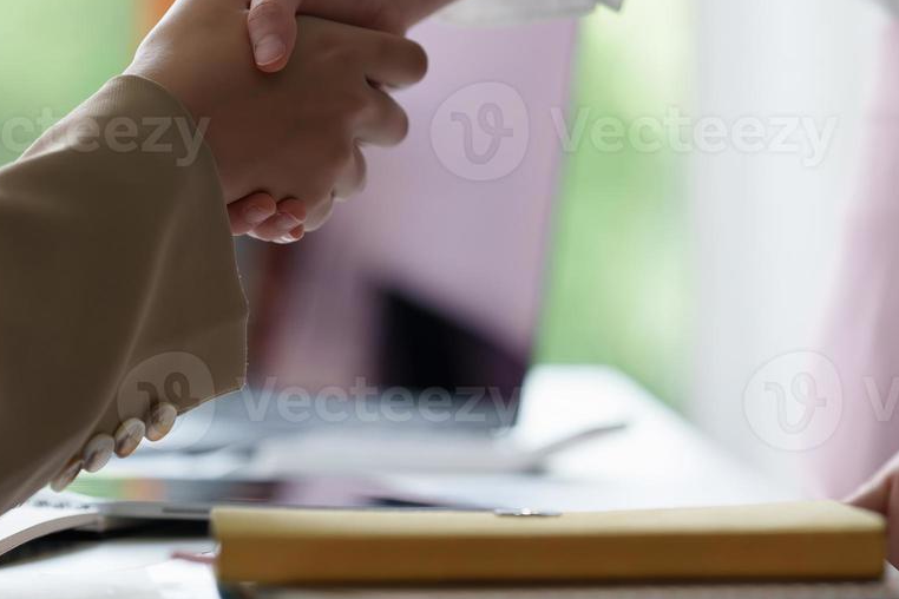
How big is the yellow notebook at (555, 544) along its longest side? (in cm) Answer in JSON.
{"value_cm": 23.4}

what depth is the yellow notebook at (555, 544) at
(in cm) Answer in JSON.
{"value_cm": 82.3}

